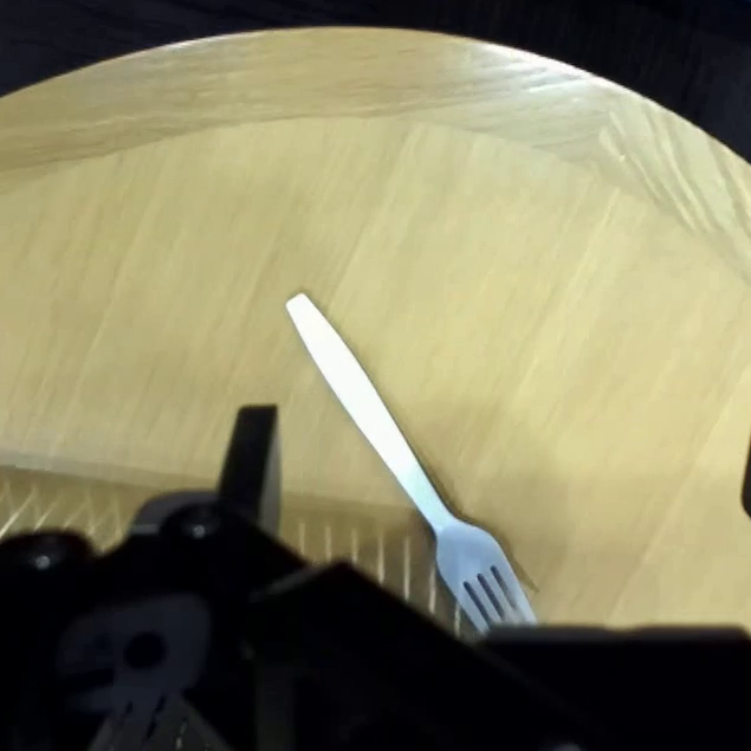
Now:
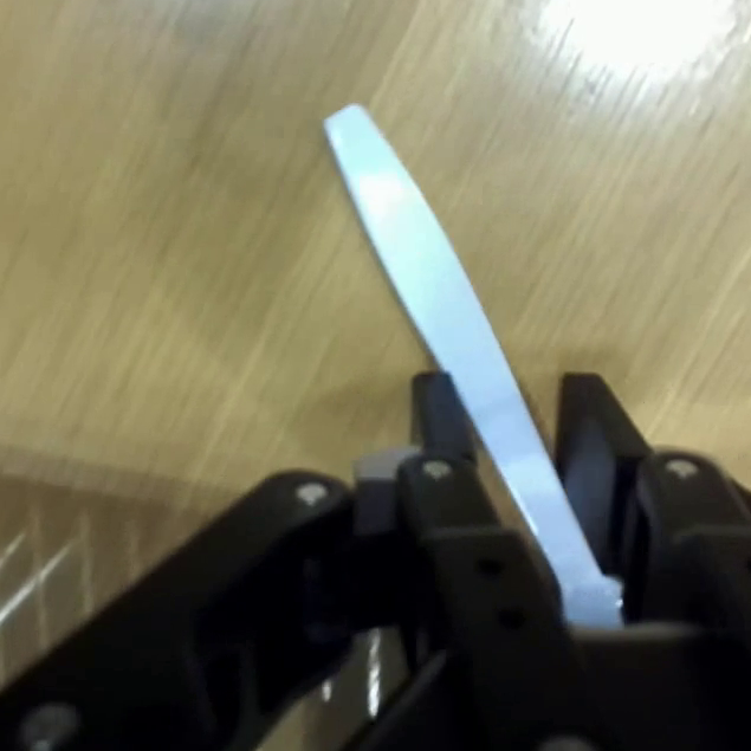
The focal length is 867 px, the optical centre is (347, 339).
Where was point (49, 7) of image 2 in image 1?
[167, 245]
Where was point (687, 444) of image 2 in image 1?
[512, 455]
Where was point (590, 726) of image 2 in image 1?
on the gripper
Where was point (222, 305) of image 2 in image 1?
[264, 393]
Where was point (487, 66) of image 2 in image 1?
[398, 268]
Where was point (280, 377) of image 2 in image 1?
[296, 429]
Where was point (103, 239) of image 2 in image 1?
[199, 362]
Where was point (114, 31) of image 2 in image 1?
[202, 256]
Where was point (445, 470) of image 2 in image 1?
on the gripper
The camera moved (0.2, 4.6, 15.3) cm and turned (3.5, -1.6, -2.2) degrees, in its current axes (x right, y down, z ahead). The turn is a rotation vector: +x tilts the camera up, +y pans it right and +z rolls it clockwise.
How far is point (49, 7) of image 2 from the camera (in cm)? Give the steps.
Match in image 1: (167, 245)
Lens distortion: small
Without the rotation = (167, 245) rotated by (-3.5, 1.6, 2.2) degrees = (196, 292)
Shift in y = 292 - 7 = 285 px
Pixels from centre = 292 - 339 = -47 px
Depth = (focal length · move down - pixels from centre · move ahead) / shift = (867 · 4.6 - (-47) · 15.3) / 285 = (3988.2 - (-719.1)) / 285 = 4707.3 / 285 = 16.5 cm
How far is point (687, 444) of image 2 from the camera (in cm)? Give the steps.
Match in image 1: (512, 455)
Lens distortion: small
Without the rotation = (512, 455) rotated by (-3.5, 1.6, 2.2) degrees = (533, 517)
Shift in x = 533 - 687 = -154 px
Pixels from centre = 533 - 347 = 186 px
Depth = (focal length · move right - pixels from centre · move ahead) / shift = (867 · 0.2 - 186 · 15.3) / (-154) = (173.4 - 2845.8) / (-154) = -2672.4 / (-154) = 17.4 cm
